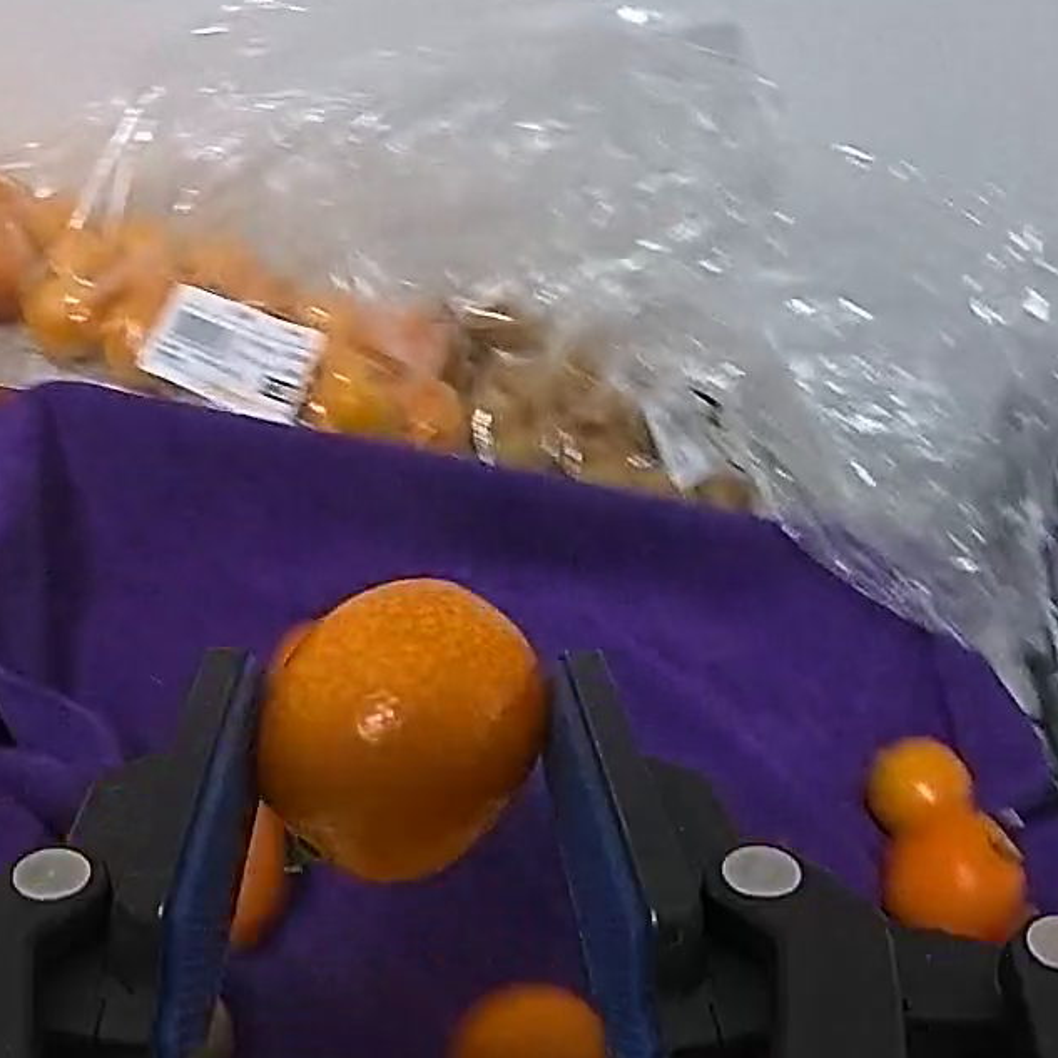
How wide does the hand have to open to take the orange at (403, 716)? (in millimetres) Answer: 34
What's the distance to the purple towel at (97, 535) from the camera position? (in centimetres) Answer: 28
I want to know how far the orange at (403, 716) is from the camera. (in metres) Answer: 0.11
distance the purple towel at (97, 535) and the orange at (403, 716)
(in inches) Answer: 8
